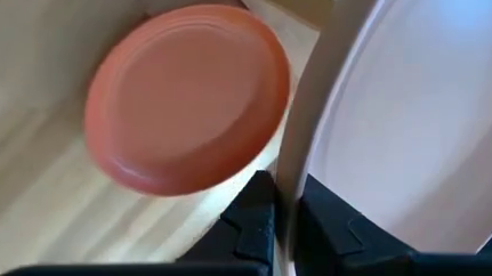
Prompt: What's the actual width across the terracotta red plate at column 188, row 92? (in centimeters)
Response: 19.2 cm

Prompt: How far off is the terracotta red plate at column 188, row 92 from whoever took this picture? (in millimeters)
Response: 350 mm

